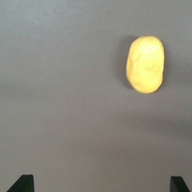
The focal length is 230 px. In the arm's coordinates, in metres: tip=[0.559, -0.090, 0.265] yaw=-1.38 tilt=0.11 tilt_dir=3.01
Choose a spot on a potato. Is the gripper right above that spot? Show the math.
Potato: pixel (146, 64)
Spot straight below the gripper: (116, 109)
Gap right in the image ~ 0.050 m
Gap up in the image ~ 0.083 m
Image right, in the arm's axes = (cos(yaw), sin(yaw)) = (cos(-1.38), sin(-1.38)) = (0.190, -0.982)
Image up, in the arm's axes = (-sin(yaw), cos(yaw)) = (0.982, 0.190)
Move = gap right * image right + gap up * image up = 0.050 * (0.190, -0.982) + 0.083 * (0.982, 0.190) = (0.091, -0.033) m
New position = tip + move = (0.559, -0.090) + (0.091, -0.033) = (0.650, -0.123) m
Distance to move = sqrt(0.091**2 + (-0.033)**2) = 0.097 m
Lined up (within 0.02 m)? 0.097 >= 0.02, so no
